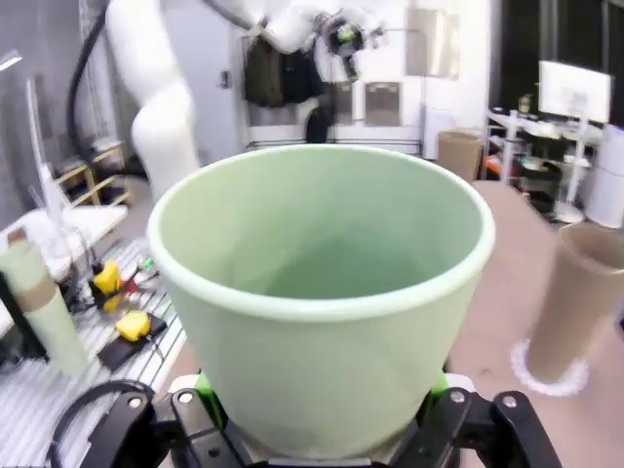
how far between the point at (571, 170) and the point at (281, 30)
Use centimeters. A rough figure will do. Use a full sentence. The segment joining the point at (571, 170) and the point at (281, 30) has a length of 261 centimeters.
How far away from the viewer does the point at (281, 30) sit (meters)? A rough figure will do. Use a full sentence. The point at (281, 30) sits 0.77 meters from the camera.
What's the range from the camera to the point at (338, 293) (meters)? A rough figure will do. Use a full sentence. The camera sees the point at (338, 293) at a depth of 0.14 meters.
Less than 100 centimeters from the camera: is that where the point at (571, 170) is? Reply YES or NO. NO.
